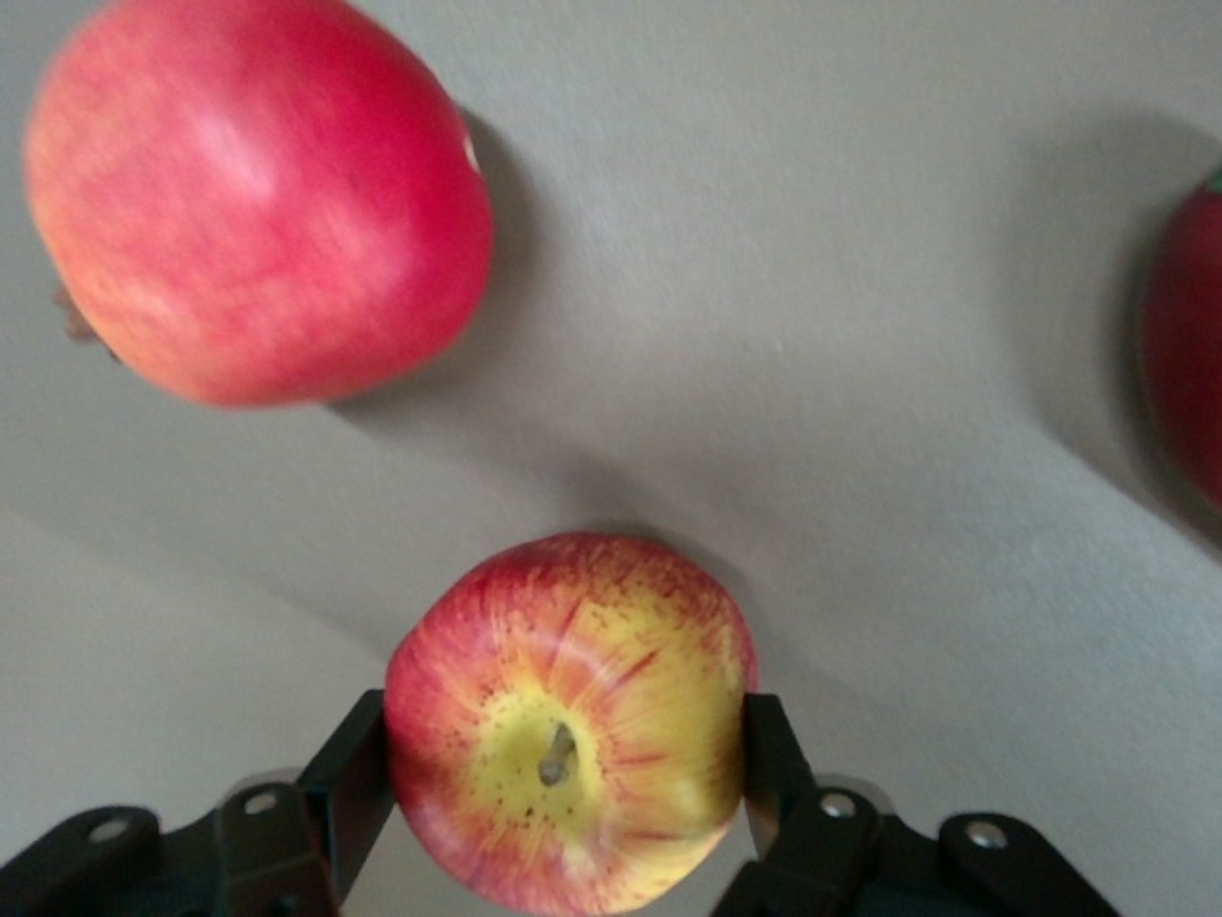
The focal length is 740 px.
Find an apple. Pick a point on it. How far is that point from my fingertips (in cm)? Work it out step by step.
Where the fingertips would meet: pixel (570, 746), depth ≈ 16.4 cm
Apple: pixel (566, 688), depth ≈ 12.6 cm
Forward = object depth − fingertip depth = 12.6 − 16.4 = -3.8 cm
Right of the fingertips ≈ 0.2 cm
Down from the fingertips ≈ -2.4 cm
Total distance = √(forward² + right² + down²) = √((-3.8)² + 0.2² + (-2.4)²) = 4.5 cm
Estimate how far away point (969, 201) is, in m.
0.164
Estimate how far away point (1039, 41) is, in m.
0.157
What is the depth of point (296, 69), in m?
0.110
